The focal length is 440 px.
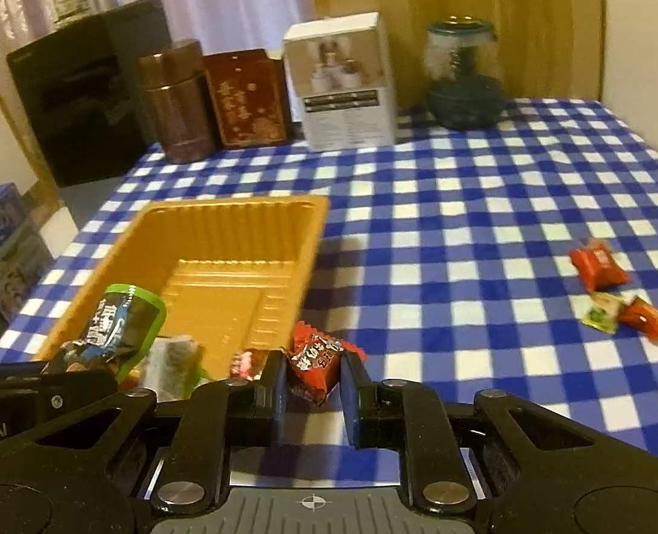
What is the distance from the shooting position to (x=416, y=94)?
0.743 metres

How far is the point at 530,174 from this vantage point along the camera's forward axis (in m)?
0.537

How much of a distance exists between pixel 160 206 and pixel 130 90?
0.526 m

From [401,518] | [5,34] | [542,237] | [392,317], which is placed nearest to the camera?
[401,518]

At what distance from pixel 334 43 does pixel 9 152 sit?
1.337 metres

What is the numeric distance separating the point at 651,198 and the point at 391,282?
0.358m

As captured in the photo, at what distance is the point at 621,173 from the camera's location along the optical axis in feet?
1.663

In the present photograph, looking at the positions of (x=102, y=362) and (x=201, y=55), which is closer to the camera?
(x=102, y=362)

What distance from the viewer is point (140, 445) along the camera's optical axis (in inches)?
2.96

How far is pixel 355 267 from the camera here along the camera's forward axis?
17.89 inches

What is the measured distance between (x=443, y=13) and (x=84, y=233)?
66.6cm

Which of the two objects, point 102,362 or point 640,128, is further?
point 640,128

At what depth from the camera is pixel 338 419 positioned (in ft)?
1.048

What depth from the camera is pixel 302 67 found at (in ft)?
1.967

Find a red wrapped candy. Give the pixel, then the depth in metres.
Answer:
[317,359], 0.143 metres

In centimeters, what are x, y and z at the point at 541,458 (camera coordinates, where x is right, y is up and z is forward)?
(3.5, -3.1, 6.3)

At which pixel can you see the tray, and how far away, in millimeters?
(223, 211), 472 millimeters

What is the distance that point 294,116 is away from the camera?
762mm

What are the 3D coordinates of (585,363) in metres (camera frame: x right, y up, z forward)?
(0.203, -0.077, 0.311)
